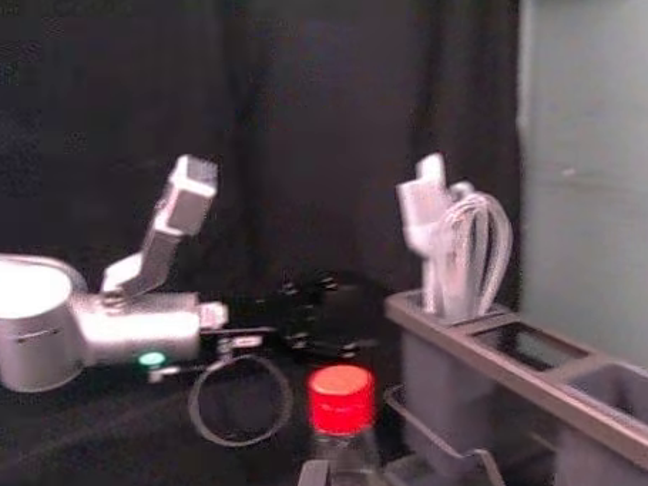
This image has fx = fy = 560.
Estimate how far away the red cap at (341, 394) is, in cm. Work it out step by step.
Real size ~ 3.3 cm
Endpoints: (341, 365), (341, 433)
Size in pixels = 433 - 365 = 68 px
Depth = focal length * real size / size in pixels = 560 * 3.3 / 68 = 27.2 cm
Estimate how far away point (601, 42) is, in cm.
85.1
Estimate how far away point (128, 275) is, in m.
0.418
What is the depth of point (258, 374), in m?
0.602
